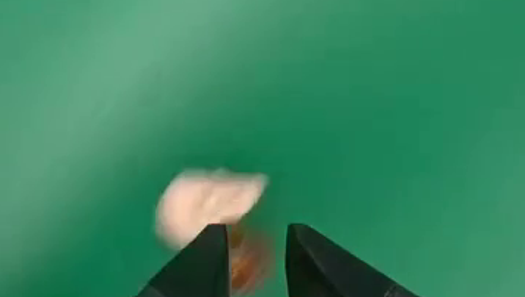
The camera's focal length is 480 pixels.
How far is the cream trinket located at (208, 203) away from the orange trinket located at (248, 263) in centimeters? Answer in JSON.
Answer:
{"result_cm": 2.2}
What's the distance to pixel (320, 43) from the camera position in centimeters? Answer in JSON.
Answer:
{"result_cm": 15.1}
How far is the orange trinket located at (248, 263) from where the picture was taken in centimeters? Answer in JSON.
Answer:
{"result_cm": 14.4}
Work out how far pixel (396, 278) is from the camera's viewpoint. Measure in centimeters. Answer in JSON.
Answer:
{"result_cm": 16.1}
